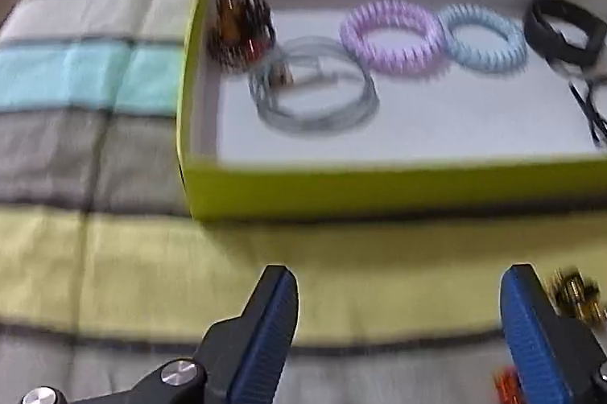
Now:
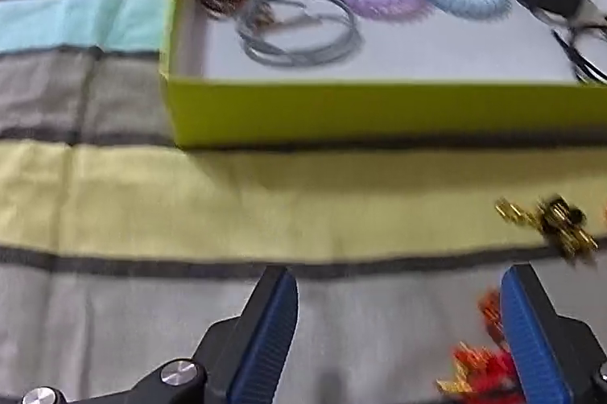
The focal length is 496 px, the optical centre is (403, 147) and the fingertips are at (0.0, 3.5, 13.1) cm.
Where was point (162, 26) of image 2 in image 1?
[174, 83]
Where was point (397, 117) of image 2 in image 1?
[414, 193]
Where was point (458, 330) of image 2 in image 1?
out of view
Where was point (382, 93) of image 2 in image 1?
[398, 162]
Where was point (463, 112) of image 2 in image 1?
[480, 186]
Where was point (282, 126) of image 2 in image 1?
[299, 200]
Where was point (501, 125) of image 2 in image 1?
[518, 194]
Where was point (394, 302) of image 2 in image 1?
[412, 382]
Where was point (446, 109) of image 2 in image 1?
[464, 185]
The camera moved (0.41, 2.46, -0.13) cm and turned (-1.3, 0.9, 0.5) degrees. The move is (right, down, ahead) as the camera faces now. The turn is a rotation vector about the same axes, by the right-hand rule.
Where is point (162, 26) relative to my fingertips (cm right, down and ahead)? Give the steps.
Match in image 1: (174, 83)
Lens distortion: too large to triangulate
Estimated depth ≈ 21.3 cm
Right of the camera ≈ -11.6 cm
Down from the camera ≈ -5.9 cm
From the fingertips = (right, down, depth) - fingertips = (-11.6, -5.9, 21.3) - (0.0, 3.5, 13.1) = (-11.6, -9.4, 8.2) cm
Is that point where the fingertips would close? no
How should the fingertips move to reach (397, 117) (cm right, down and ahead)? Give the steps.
Match in image 1: (414, 193)
Lens distortion: small
With the camera's turn undone = (414, 193) rotated by (1.3, -0.9, -0.5) degrees = (407, 182)
Disparity in y = 182 - 117 = 65 px
Pixels from centre = 182 - 147 = 35 px
Depth = (focal length * move down - pixels from centre * move ahead) / disparity = (496 * 2.46 - 35 * (-0.13)) / 65 = (1220.16 - (-4.55)) / 65 = 1224.71 / 65 = 18.8 cm
Right of the camera = (x - centre x) * depth / focal length = (397 - 403) * 18.8 / 496 = -0.2 cm
Down from the camera = (y - centre y) * depth / focal length = (117 - 147) * 18.8 / 496 = -1.1 cm
From the fingertips = (right, down, depth) - fingertips = (-0.2, -1.1, 18.8) - (0.0, 3.5, 13.1) = (-0.2, -4.6, 5.7) cm
Is that point where the fingertips would close? no
